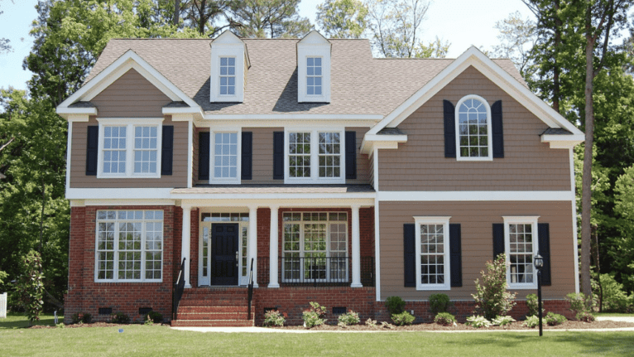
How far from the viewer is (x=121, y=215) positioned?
18.2 meters

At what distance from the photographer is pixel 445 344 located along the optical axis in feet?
40.7

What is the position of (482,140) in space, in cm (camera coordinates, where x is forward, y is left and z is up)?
(1803, -504, 116)

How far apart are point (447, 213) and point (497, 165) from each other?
212cm

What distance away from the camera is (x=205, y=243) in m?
19.3

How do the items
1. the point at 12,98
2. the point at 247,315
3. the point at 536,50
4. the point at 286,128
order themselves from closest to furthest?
1. the point at 247,315
2. the point at 286,128
3. the point at 536,50
4. the point at 12,98

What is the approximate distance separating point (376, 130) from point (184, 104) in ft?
19.5

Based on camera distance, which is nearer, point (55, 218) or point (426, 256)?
point (426, 256)

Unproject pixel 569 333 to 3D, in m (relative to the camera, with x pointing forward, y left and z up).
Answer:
(14.07, -5.99, -3.67)

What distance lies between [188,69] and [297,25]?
49.9 feet

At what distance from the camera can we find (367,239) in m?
19.1

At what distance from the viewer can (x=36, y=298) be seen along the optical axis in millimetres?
17465

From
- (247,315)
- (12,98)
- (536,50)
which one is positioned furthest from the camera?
(12,98)

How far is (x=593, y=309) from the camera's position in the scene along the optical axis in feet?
83.5

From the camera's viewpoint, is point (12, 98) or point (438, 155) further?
point (12, 98)

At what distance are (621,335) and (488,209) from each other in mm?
5190

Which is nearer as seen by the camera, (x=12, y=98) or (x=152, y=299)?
(x=152, y=299)

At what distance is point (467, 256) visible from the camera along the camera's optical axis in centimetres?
1752

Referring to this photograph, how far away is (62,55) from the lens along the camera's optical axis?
96.3 ft

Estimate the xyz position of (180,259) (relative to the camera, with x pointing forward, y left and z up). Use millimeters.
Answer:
(18186, 4199, -2487)

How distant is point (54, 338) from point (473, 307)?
1115 centimetres

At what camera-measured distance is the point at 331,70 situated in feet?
73.7

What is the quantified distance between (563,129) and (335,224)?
25.1 ft
